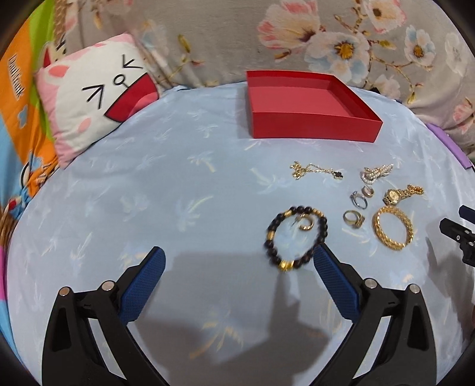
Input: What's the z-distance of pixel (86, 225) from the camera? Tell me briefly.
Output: The depth is 17.7 centimetres.
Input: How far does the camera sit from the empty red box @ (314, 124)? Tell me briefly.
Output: About 25.6 centimetres from the camera.
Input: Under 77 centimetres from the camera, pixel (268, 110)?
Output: yes
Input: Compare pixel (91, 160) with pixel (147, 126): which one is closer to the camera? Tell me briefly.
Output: The closer one is pixel (91, 160).
